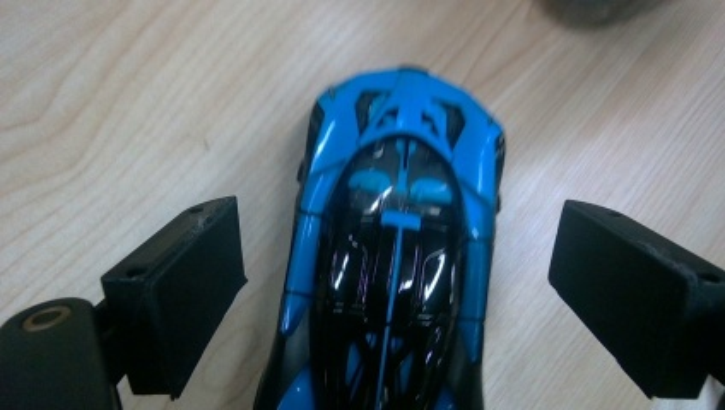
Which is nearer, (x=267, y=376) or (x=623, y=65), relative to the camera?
(x=267, y=376)

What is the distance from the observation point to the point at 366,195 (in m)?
0.115

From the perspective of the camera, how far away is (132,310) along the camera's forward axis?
64 millimetres

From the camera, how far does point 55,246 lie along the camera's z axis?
0.444 feet

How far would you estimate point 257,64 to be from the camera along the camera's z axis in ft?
0.505

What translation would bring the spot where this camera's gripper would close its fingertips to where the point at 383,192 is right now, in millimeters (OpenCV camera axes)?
(-3, -12, 2)

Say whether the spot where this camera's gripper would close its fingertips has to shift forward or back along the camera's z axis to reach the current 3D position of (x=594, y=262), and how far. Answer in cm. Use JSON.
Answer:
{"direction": "back", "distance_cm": 3.1}

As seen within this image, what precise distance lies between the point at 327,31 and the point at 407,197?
0.293 feet

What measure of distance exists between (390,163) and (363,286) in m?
0.040

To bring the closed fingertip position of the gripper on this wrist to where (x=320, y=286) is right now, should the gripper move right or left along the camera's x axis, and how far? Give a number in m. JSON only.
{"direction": "left", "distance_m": 0.022}

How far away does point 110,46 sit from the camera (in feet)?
0.503

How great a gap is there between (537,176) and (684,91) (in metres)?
0.079

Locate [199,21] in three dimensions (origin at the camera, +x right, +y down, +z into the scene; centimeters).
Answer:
(-7.0, -7.9, 15.7)

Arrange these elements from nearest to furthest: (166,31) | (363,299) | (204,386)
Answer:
(363,299) < (204,386) < (166,31)

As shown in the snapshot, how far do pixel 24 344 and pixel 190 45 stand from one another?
134mm

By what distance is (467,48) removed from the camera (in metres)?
0.159

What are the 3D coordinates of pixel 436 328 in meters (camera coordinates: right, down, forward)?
(0.021, 0.035, 0.104)

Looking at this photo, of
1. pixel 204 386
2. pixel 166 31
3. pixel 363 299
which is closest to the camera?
pixel 363 299

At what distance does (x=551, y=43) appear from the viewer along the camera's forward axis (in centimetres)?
16.2

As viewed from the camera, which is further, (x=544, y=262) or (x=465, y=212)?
(x=544, y=262)

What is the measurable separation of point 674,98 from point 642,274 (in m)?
0.133

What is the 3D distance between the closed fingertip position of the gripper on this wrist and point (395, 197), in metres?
0.010

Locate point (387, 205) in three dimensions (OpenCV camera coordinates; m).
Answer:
(0.007, 0.000, 0.113)

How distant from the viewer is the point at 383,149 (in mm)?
122

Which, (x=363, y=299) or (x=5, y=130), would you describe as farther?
(x=5, y=130)

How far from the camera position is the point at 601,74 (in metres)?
0.159

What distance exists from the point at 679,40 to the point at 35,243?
0.278 metres
